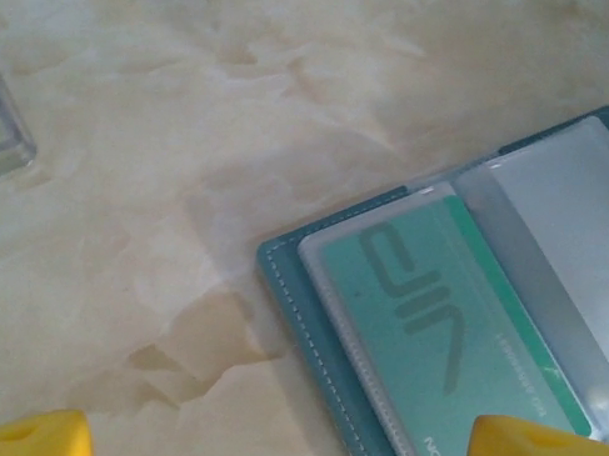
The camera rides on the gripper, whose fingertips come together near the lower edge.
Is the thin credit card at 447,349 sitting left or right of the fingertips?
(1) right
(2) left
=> 1
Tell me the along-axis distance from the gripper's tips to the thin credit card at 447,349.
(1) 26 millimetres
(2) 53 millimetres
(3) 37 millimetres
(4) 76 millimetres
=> 2
